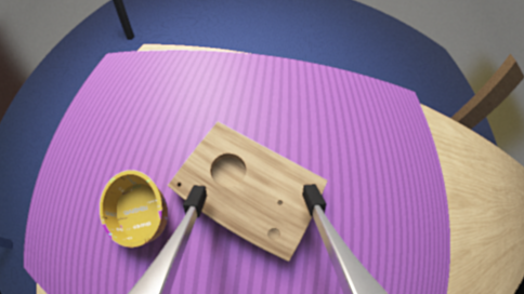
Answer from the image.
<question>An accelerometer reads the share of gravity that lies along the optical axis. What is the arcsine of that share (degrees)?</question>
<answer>64</answer>
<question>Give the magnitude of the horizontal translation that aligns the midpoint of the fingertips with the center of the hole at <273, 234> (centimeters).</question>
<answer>4</answer>
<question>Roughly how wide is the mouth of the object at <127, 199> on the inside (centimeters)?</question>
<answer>6</answer>
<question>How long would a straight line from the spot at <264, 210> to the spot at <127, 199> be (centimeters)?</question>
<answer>14</answer>
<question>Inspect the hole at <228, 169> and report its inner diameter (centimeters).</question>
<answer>3</answer>
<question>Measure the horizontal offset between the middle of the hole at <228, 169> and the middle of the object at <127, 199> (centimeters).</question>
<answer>10</answer>
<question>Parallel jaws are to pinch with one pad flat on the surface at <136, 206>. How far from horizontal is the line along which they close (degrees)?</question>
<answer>90</answer>
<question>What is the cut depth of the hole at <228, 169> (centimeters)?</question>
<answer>1</answer>
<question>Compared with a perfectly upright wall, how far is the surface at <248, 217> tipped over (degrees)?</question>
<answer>90</answer>
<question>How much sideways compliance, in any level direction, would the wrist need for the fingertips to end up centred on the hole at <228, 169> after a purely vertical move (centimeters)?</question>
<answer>3</answer>
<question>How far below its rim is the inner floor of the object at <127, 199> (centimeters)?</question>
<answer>2</answer>
